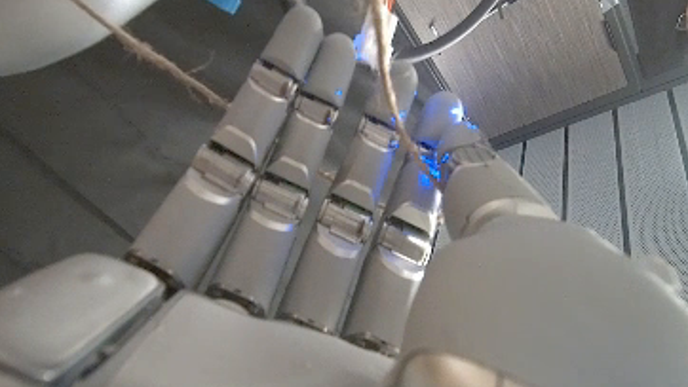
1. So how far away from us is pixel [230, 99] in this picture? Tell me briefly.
Pixel [230, 99] has a depth from the camera of 64.8 cm.
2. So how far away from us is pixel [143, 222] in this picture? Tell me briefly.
Pixel [143, 222] has a depth from the camera of 50.7 cm.
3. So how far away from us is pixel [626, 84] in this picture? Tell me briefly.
Pixel [626, 84] has a depth from the camera of 197.7 cm.
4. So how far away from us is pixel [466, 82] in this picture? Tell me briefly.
Pixel [466, 82] has a depth from the camera of 225.7 cm.
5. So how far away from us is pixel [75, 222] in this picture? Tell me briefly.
Pixel [75, 222] has a depth from the camera of 45.2 cm.
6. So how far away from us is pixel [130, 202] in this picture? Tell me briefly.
Pixel [130, 202] has a depth from the camera of 50.0 cm.
